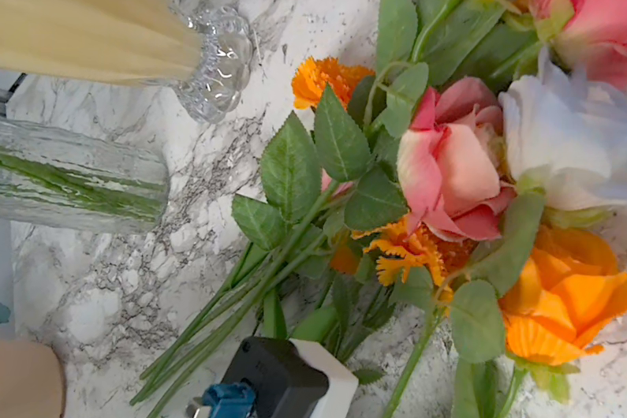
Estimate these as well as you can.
[request] I'm about to grab the orange bloom at 571,292. How wide is it in centimeters?
[reply] 3.9
[request] What's the distance to the orange bloom at 571,292 from the camera position in centimeters?
[reply] 21.2
